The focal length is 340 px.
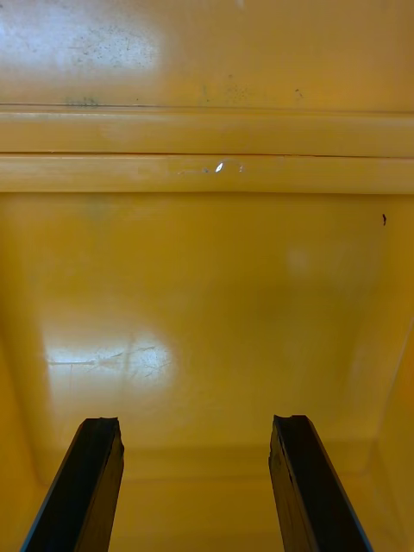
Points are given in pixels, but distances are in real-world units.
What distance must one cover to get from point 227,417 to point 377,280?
0.524 ft

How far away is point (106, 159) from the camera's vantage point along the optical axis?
13.5 cm

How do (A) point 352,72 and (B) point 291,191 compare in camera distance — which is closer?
(B) point 291,191

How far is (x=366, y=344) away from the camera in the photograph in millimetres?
259

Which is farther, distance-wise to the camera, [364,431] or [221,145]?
[364,431]

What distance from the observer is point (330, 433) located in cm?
29.5

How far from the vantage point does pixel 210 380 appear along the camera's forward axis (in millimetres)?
265

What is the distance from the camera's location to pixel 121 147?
134 mm

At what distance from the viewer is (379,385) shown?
276 millimetres

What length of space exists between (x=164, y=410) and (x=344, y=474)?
0.615ft

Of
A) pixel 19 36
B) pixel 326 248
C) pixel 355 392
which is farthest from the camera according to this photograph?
pixel 355 392

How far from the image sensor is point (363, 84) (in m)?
0.188

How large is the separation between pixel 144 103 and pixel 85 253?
0.097 metres

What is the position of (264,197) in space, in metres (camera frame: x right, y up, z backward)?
(0.041, 0.044, -0.210)

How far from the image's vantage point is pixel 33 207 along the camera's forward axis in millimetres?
206

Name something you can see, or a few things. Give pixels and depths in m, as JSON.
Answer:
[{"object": "yellow plastic bin", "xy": [207, 285], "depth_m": 0.232}]

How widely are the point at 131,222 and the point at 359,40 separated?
16.2cm

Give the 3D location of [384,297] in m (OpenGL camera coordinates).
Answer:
(0.134, -0.022, -0.243)
